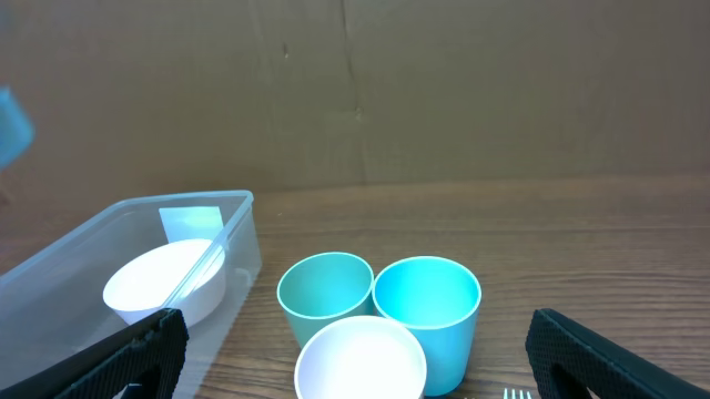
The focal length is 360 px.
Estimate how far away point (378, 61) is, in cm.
54.0
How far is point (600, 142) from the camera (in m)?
0.538
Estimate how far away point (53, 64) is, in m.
0.625
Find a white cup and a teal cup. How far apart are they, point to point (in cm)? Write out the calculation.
White cup: pixel (361, 360), depth ≈ 22.3 cm
Teal cup: pixel (427, 294), depth ≈ 29.6 cm
Difference across the image ≈ 6.1 cm
Depth difference = 29.6 - 22.3 = 7.3 cm
Distance = sqrt(difference across the image^2 + depth difference^2) = sqrt(6.1^2 + 7.3^2) = 9.5 cm
